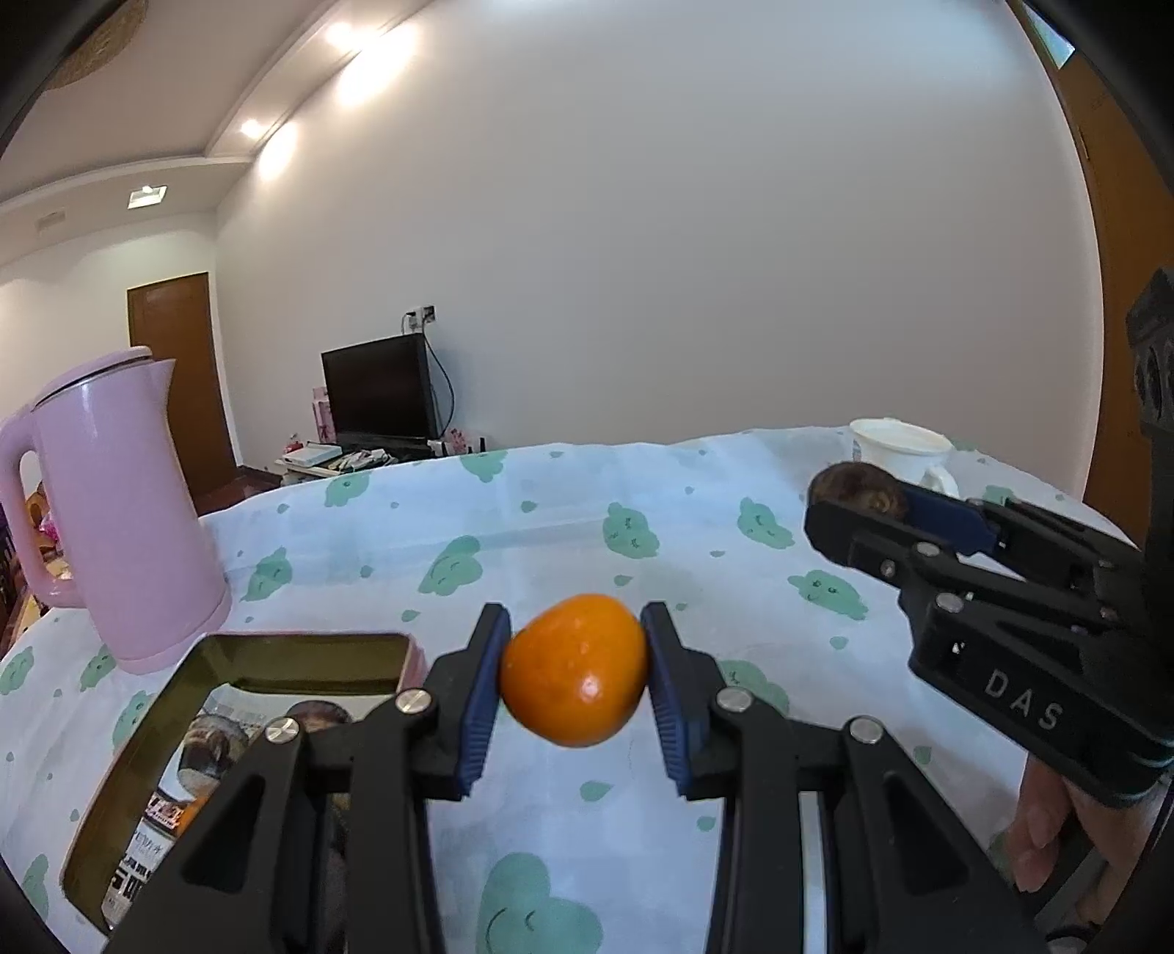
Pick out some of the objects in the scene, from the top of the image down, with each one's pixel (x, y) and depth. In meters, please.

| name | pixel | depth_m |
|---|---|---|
| black television | [380, 392] | 1.789 |
| white ceramic mug | [912, 453] | 0.275 |

